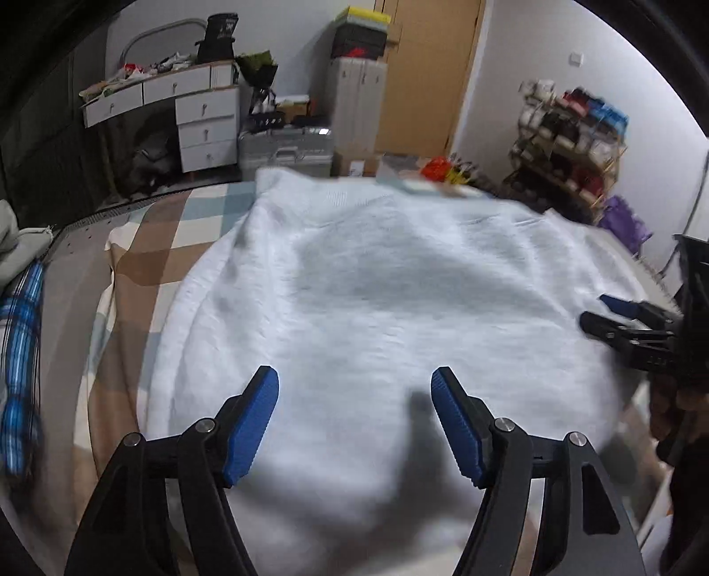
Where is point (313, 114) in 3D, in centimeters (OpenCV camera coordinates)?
(-21.7, -100.2, 120.1)

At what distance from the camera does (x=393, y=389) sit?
13.2 cm

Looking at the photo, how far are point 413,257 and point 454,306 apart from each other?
42mm

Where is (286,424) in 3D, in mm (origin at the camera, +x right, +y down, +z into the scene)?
(-32, 58, 118)

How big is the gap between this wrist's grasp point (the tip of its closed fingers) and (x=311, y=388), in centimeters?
2.3

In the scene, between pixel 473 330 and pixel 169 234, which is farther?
pixel 169 234

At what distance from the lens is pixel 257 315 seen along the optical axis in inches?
5.83

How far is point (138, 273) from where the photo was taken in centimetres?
21.4

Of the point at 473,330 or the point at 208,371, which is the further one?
the point at 473,330

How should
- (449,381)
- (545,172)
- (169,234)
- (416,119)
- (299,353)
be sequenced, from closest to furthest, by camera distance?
(449,381), (299,353), (169,234), (545,172), (416,119)

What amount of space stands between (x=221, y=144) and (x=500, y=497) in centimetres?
154.0

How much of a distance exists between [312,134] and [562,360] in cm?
125.9

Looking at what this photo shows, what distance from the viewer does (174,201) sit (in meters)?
0.322

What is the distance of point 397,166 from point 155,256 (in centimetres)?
175.4

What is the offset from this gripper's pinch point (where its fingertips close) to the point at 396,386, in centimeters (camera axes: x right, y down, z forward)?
(2.1, 0.8, 0.3)

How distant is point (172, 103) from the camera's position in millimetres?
851

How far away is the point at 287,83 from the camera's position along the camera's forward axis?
1.264 meters

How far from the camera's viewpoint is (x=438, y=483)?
10.1 centimetres

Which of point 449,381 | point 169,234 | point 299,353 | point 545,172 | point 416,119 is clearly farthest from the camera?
point 416,119

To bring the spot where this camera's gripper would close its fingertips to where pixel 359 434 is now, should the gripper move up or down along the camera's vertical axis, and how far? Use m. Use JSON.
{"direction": "down", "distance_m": 0.026}

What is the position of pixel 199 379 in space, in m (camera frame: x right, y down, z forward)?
(-0.079, 0.039, 0.119)

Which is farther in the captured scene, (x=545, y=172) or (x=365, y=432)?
(x=545, y=172)

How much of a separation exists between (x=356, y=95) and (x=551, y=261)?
138.6cm

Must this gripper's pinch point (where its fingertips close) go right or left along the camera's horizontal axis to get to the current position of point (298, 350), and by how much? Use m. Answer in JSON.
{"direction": "left", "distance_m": 0.030}

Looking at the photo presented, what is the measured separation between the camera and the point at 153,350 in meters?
0.167

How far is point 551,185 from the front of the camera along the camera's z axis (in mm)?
1077

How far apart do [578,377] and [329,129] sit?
133.5 cm
